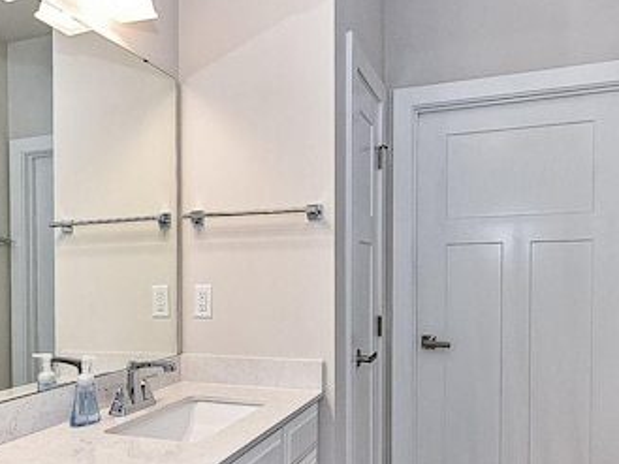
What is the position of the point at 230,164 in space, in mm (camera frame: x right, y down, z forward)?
(-270, -224, 1918)

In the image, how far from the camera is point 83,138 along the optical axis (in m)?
1.65

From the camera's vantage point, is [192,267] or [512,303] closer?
[192,267]

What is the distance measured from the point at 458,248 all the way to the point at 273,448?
149 cm

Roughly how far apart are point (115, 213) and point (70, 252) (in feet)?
0.78

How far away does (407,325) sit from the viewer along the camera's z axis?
2.51 m

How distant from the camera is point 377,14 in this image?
2500 millimetres

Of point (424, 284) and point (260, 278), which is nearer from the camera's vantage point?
point (260, 278)

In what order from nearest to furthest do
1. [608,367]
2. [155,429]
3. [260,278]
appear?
[155,429], [260,278], [608,367]

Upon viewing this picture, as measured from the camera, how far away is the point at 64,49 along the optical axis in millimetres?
1581

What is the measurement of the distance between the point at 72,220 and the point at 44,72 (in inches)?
15.6

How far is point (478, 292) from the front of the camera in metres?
2.49

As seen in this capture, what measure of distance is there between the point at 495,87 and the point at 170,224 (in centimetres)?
154

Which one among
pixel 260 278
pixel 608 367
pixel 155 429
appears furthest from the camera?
pixel 608 367

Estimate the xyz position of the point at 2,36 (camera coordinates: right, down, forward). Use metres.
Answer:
(-0.74, -0.47, 1.40)

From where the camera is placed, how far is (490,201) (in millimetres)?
2509

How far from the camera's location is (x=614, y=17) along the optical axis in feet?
7.69

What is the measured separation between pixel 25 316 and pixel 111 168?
1.84 ft

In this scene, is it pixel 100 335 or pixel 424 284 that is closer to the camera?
pixel 100 335

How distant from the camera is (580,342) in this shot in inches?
91.2

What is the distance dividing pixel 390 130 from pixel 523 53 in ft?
2.14

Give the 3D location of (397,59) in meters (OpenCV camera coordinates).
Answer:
(0.42, -0.80, 2.66)

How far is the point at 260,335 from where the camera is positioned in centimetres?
182
